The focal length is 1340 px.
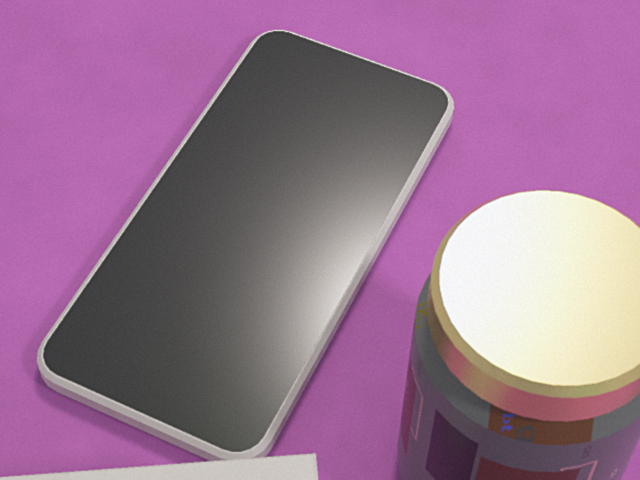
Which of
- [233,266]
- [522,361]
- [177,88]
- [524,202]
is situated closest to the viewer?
[522,361]

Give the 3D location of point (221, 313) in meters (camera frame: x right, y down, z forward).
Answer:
(-0.030, 0.022, 0.403)

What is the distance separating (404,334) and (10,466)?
0.402 ft

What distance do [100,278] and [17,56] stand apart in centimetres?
10.7

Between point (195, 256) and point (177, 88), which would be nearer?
point (195, 256)

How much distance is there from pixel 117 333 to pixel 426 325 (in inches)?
4.57

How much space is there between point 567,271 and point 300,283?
0.390 feet

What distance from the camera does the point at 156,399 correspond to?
38.6cm

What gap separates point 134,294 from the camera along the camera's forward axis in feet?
1.334

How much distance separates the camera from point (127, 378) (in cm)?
39.0

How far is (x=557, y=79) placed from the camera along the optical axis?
0.471 m

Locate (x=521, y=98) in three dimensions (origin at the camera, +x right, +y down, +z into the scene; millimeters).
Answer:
(70, -49, 465)

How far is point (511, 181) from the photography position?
44.4 centimetres

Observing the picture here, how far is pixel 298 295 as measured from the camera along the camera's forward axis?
40.7cm

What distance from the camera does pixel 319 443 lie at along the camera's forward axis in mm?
388

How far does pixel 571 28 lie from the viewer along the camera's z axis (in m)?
0.485

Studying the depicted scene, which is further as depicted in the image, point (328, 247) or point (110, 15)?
point (110, 15)

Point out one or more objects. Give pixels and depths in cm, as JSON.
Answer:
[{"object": "jar", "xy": [527, 345], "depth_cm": 29.8}]
